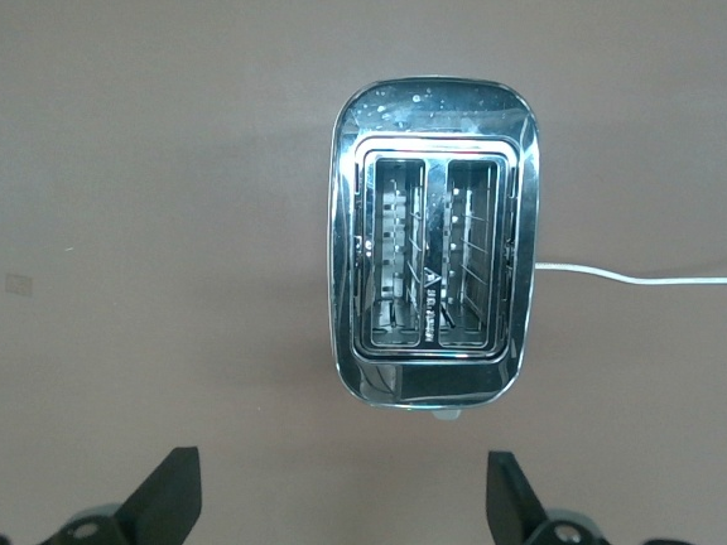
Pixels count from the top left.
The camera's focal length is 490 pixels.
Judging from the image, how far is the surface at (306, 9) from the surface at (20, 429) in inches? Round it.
approximately 23 inches
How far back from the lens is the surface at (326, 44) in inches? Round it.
approximately 20 inches
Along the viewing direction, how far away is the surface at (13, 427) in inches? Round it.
approximately 23 inches
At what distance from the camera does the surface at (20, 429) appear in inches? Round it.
approximately 23 inches
